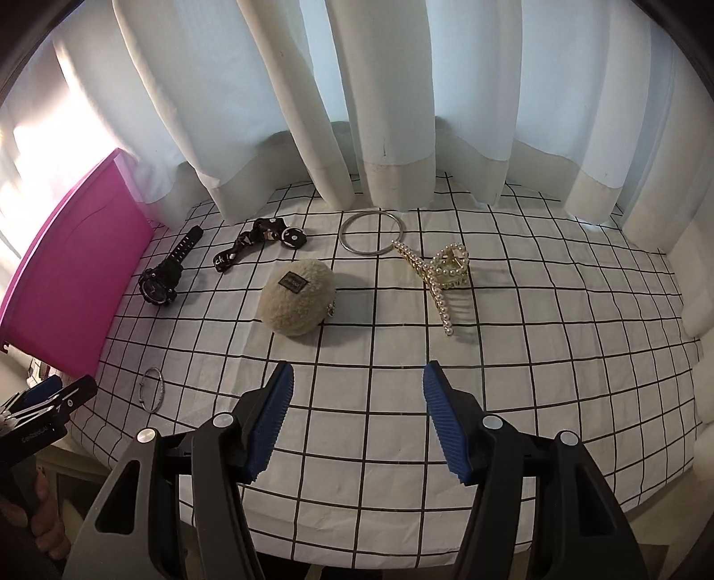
[request] the depth at the surface at column 141, row 422, in meters? Just the number.
[reply] 0.213
[request] How far is the surface at column 400, row 300 to the surface at column 141, row 422, in meters? Just the number.
[reply] 0.313
[request] Depth to the surface at column 400, row 300, please. Measure in meters. Just the number.
[reply] 0.254
[request] What margin of depth does the surface at column 511, row 186 have over the surface at column 374, row 169, in meters? Just the number.
[reply] 0.053
[request] Work out how far the surface at column 427, row 327 is from the camera's viewpoint. Measure in meters. Just the number.
[reply] 0.235
